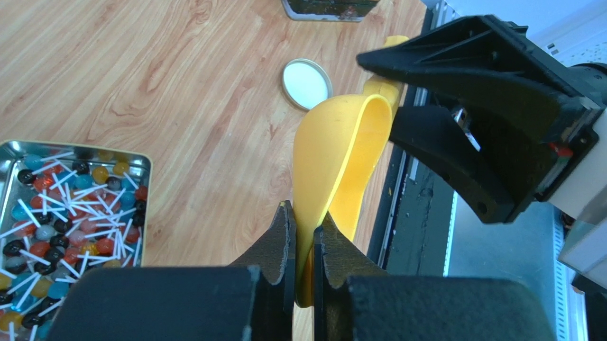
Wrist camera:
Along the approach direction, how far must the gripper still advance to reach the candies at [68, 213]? Something like 2.8 inches.
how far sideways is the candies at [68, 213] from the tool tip 8.8 inches left to line up with the candies at [68, 213].
